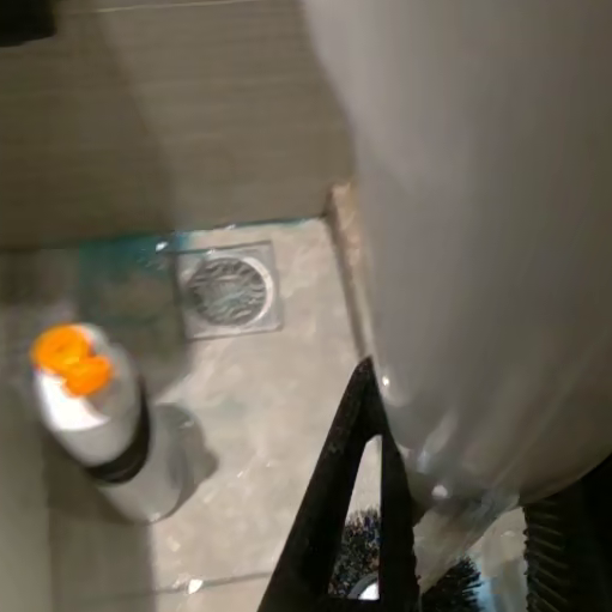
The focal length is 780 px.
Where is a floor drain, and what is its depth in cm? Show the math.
Position in the image: (228, 290)
Edges: (180, 297), (276, 285)
Apparent size = sqrt((276 - 180)^2 + (297 - 285)^2) = 97 px
True size ≈ 9.6 cm
Depth = focal length * true size / apparent size = 780 * 9.6 / 97 = 77.2 cm
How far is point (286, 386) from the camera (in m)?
0.745
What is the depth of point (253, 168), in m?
0.727
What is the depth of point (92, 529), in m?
0.678
